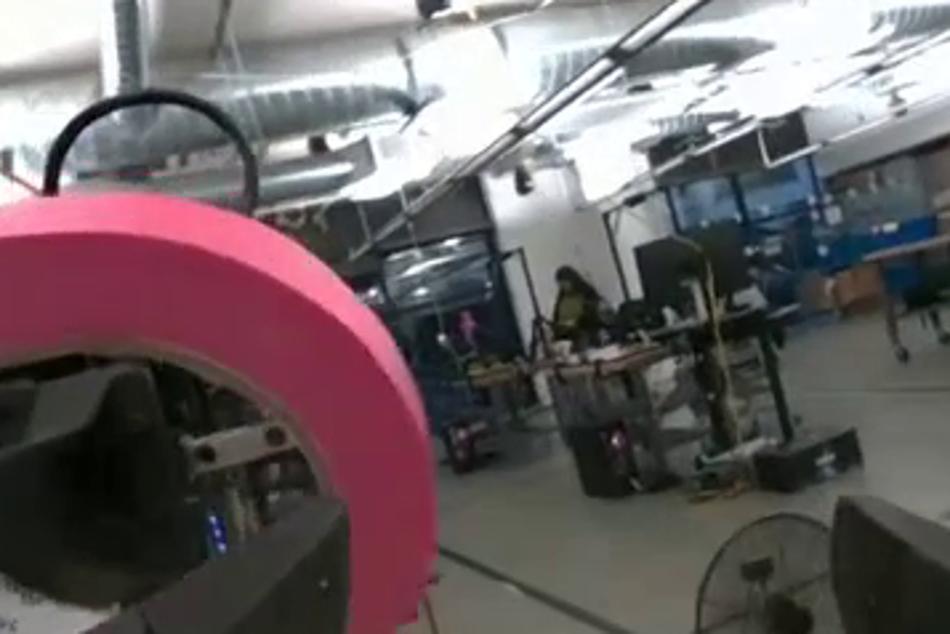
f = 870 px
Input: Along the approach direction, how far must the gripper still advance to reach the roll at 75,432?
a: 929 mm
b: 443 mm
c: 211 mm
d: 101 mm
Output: d
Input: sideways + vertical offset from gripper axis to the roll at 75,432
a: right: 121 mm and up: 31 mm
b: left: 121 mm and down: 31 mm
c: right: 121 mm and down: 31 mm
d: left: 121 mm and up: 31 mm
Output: b
